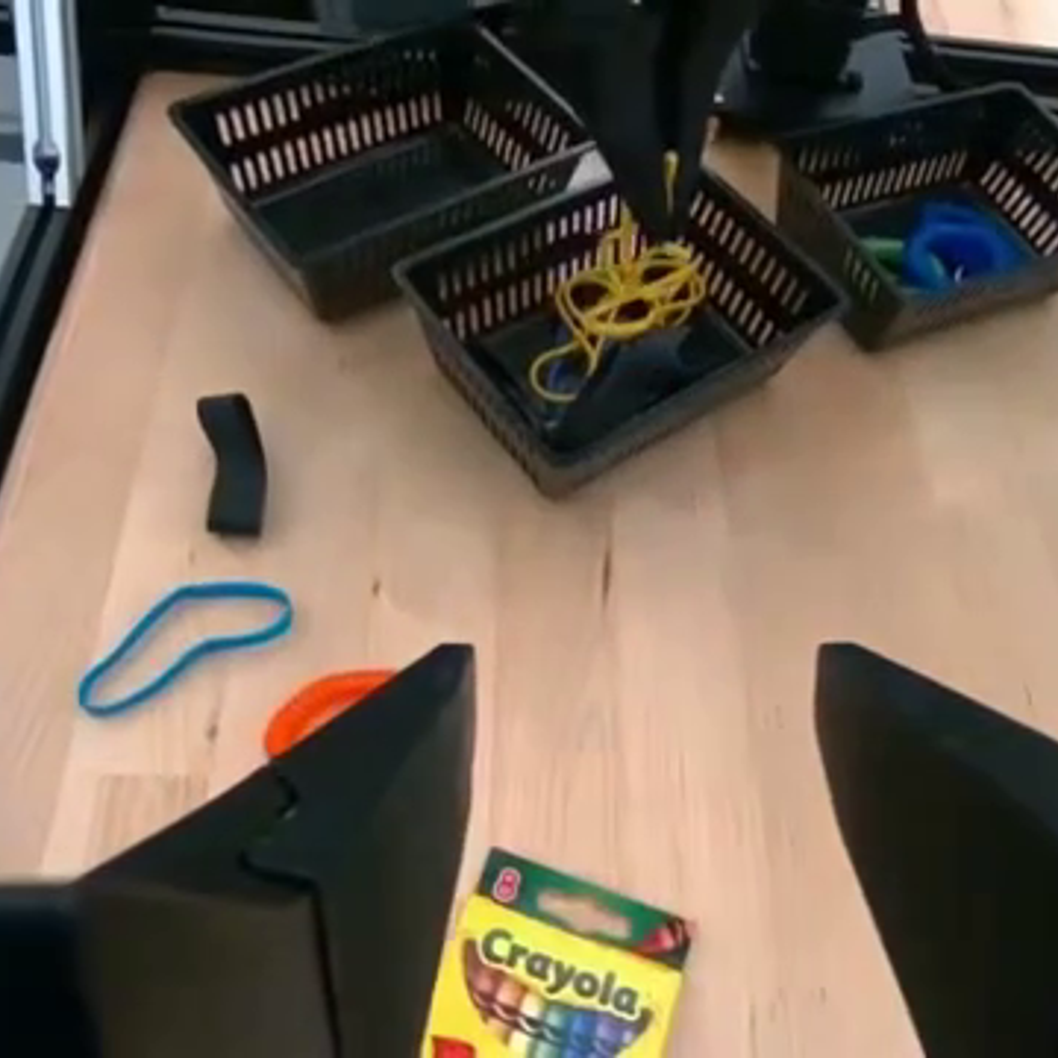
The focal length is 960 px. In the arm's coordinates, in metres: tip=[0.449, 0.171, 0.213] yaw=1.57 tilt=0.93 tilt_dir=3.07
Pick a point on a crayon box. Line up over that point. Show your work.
Crayon box: pixel (562, 956)
Spot straight below the gripper: (539, 961)
Offset right in the picture ~ 0.007 m
Offset up in the picture ~ 0.002 m
Picture right, in the arm's axes = (cos(yaw), sin(yaw)) = (cos(1.57), sin(1.57)) = (0.001, 1.000)
Picture up, in the arm's axes = (-sin(yaw), cos(yaw)) = (-1.000, 0.001)
Move = offset right * picture right + offset up * picture up = 0.007 * (0.001, 1.000) + 0.002 * (-1.000, 0.001) = (-0.002, 0.007) m
Goal = tip + move = (0.449, 0.171) + (-0.002, 0.007) = (0.447, 0.178) m
Length of the move = sqrt((-0.002)**2 + 0.007**2) = 0.007 m
Already lined up (within 0.02 m)? 0.007 < 0.02, so yes
